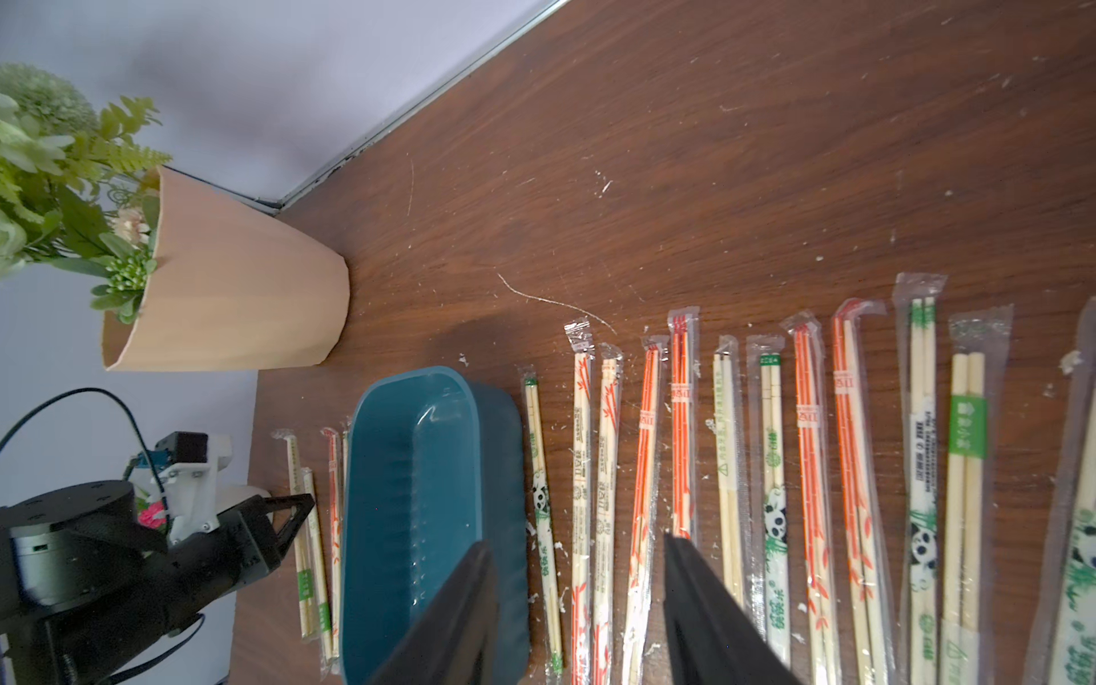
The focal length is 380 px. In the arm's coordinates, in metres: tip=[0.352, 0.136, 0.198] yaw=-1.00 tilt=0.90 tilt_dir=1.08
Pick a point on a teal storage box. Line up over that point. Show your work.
Teal storage box: pixel (415, 504)
Going straight down, the gripper lands at: (579, 569)
Gap right in the picture ≈ -0.282 m
Gap up in the picture ≈ -0.007 m, ignoring height (the point only appears above the landing spot because of the viewpoint)
Picture right, in the arm's axes = (cos(yaw), sin(yaw)) = (cos(-1.00), sin(-1.00)) = (0.540, -0.841)
Picture up, in the arm's axes = (-sin(yaw), cos(yaw)) = (0.841, 0.540)
Move = gap right * picture right + gap up * picture up = -0.282 * (0.540, -0.841) + (-0.007) * (0.841, 0.540) = (-0.158, 0.233) m
Goal = tip + move = (0.352, 0.136) + (-0.158, 0.233) = (0.194, 0.369) m
Length of the move = sqrt((-0.158)^2 + 0.233^2) = 0.282 m
Lined up before moving (within 0.02 m)? 0.282 >= 0.02, so no
